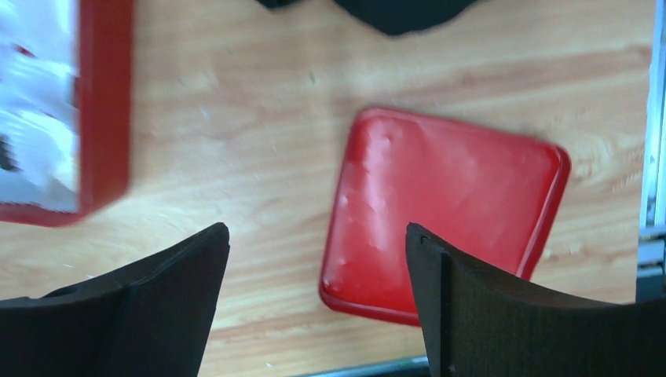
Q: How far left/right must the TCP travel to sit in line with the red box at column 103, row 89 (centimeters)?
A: 15.0 cm left
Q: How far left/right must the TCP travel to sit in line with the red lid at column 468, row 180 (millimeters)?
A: 124 mm right
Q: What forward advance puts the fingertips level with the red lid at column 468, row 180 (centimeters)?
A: 11.0 cm
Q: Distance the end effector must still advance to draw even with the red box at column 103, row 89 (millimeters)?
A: 117 mm
